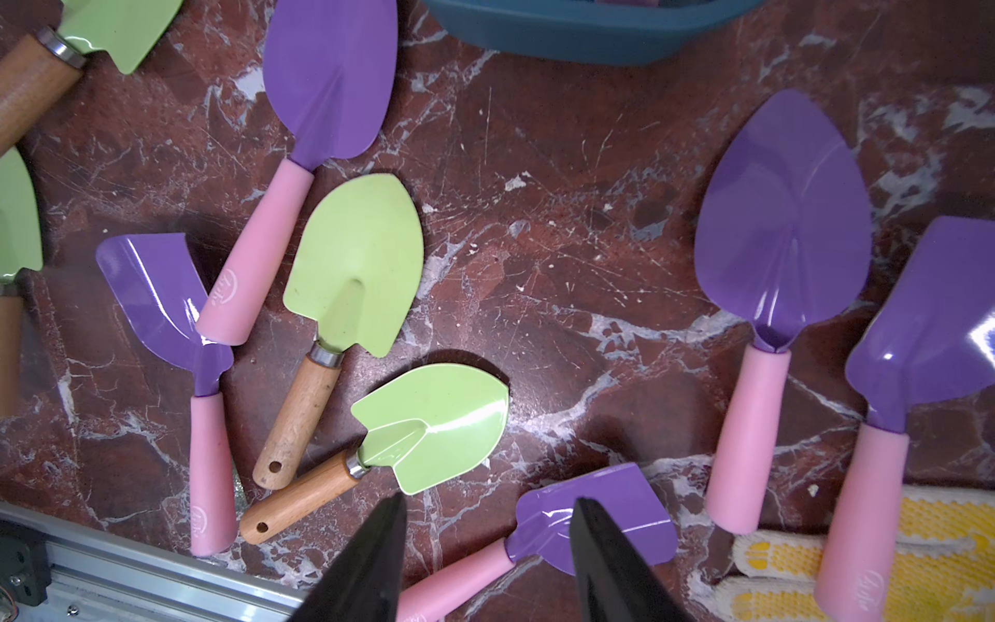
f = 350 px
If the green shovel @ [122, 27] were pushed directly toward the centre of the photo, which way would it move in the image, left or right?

right

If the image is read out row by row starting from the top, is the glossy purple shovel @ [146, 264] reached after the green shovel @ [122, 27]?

yes

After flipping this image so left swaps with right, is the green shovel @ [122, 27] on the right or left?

right

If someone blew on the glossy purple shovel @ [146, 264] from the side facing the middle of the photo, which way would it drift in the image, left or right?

left

